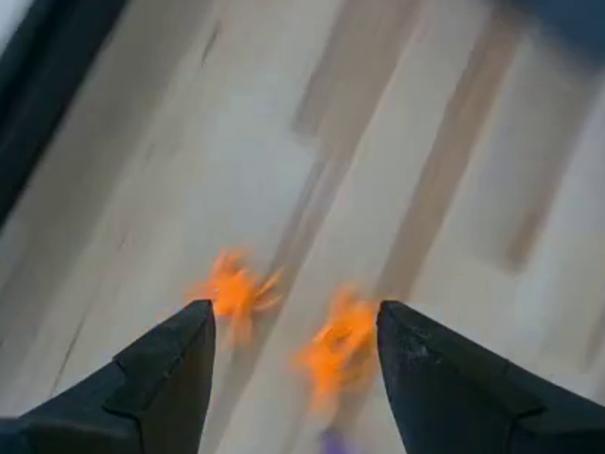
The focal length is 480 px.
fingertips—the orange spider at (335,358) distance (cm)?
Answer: 7.1 centimetres
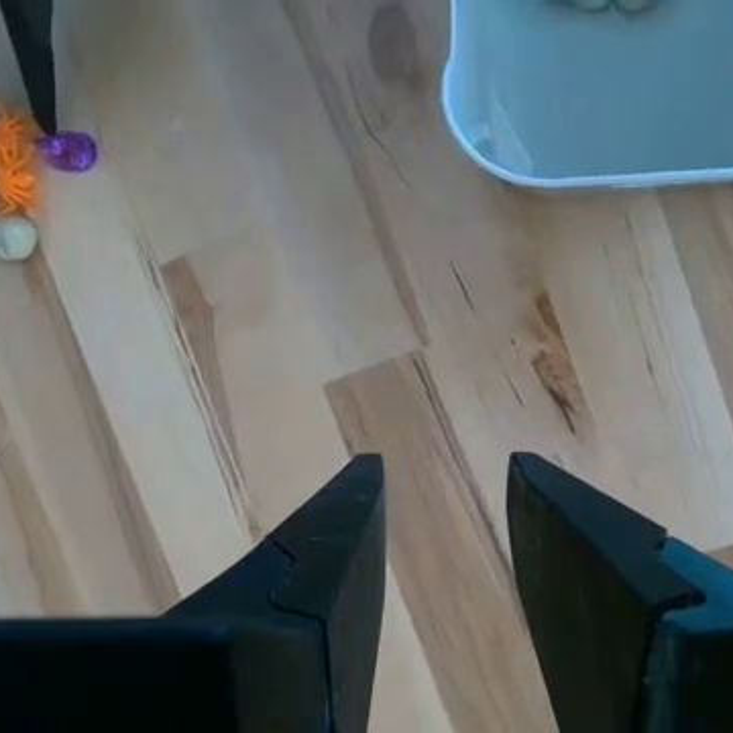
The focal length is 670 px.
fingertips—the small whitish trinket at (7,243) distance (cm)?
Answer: 21.8 centimetres
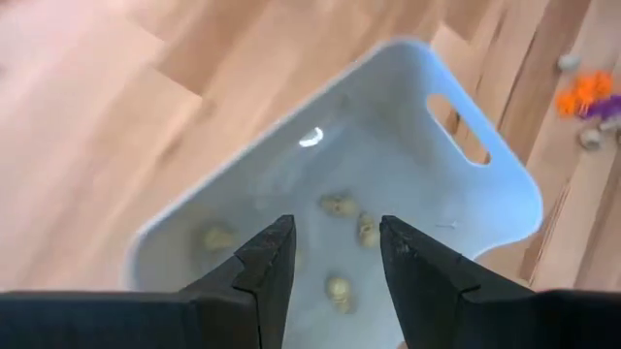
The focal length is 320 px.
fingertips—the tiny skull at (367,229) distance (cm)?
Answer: 13.6 centimetres
